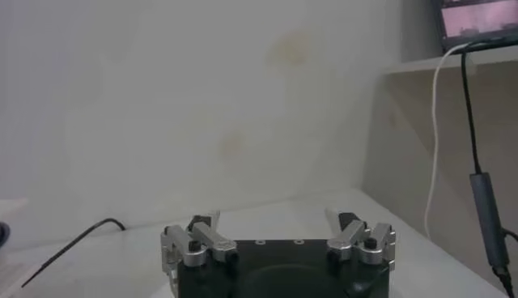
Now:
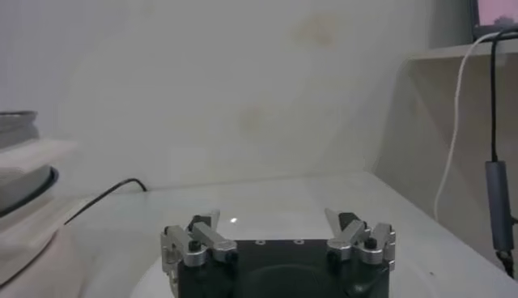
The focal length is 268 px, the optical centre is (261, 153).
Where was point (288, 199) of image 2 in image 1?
[275, 226]
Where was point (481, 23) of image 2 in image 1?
[449, 35]
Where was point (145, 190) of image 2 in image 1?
[123, 229]
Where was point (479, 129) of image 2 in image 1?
[459, 137]
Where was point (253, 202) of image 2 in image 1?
[238, 233]
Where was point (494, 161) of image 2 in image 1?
[478, 173]
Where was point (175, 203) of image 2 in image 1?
[155, 241]
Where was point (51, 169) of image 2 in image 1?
[1, 225]
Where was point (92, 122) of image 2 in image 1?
[62, 161]
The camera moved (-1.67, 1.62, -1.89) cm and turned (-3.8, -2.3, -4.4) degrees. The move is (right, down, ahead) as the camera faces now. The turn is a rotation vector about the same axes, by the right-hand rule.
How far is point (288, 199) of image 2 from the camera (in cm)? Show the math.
Same point in image 1: (275, 226)
Lens distortion: small
Without the rotation = (275, 226) rotated by (3.8, 2.3, 4.4) degrees = (281, 209)
Parallax in y = 209 − 199 = 10 px
Pixels from centre = 209 − 153 = 56 px
Depth = (focal length × move down − pixels from centre × move ahead) ÷ parallax = (268 × 1.62 − 56 × (-1.89)) ÷ 10 = (434.16 − (-105.84)) ÷ 10 = 540 ÷ 10 = 54.0 cm
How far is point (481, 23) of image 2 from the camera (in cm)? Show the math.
Same point in image 1: (449, 35)
Lens distortion: small
Without the rotation = (449, 35) rotated by (3.8, 2.3, 4.4) degrees = (482, 25)
Parallax in y = 25 − 23 = 2 px, too small to triangulate
Depth by eye ≈ 51.4 cm
